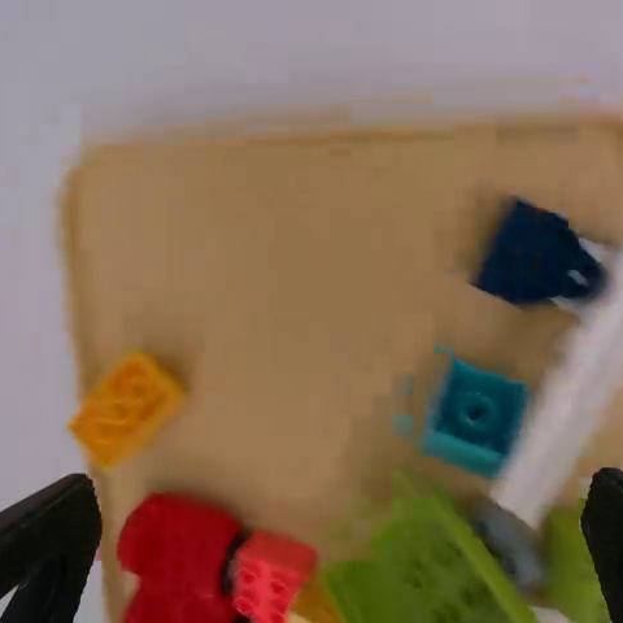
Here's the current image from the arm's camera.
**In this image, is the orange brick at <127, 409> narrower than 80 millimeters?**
Yes

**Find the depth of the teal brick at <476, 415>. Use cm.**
18.7 centimeters

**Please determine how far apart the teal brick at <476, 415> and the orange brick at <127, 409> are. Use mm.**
166 millimeters

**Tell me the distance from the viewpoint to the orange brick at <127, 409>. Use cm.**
24.7 centimeters

